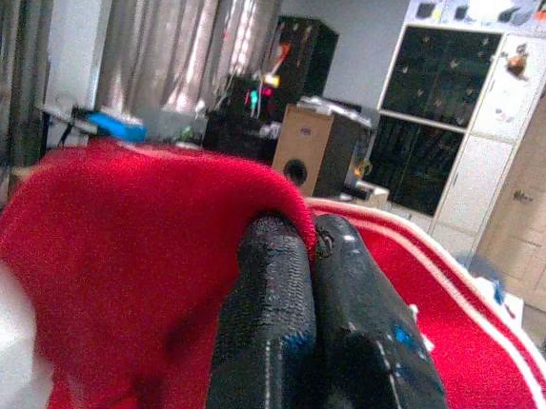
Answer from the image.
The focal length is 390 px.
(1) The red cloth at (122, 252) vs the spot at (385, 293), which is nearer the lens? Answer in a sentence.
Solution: In the depth comparison of the red cloth at (122, 252) and the spot at (385, 293), the closer one is the spot at (385, 293).
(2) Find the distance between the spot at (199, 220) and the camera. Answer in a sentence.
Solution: The range from the camera to the spot at (199, 220) is 9.7 cm.
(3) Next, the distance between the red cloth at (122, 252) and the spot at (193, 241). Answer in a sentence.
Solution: The real-world distance between the red cloth at (122, 252) and the spot at (193, 241) is approximately 2.4 cm.
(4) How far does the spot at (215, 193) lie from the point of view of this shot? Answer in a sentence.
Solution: The distance from the camera to the spot at (215, 193) is 9.2 cm.
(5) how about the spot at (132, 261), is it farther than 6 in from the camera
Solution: no
